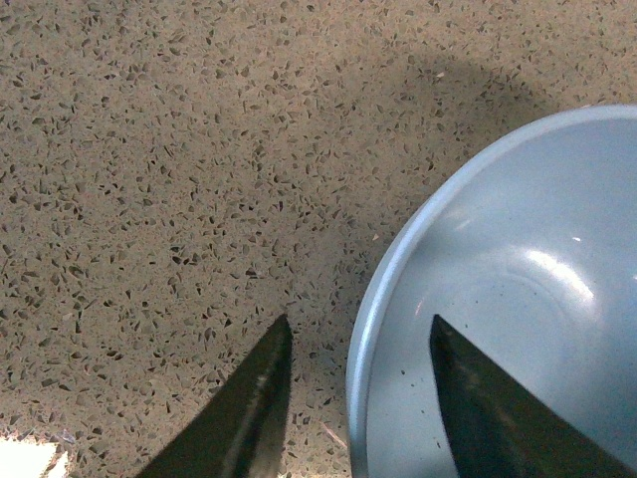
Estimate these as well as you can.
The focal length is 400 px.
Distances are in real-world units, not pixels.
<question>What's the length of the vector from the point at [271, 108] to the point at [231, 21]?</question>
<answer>The distance is about 3.2 centimeters.</answer>
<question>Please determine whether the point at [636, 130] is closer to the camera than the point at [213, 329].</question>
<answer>yes</answer>
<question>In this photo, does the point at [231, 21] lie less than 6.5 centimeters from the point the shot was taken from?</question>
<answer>no</answer>
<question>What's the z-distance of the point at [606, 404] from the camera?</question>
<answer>Maybe 13.3 centimeters.</answer>
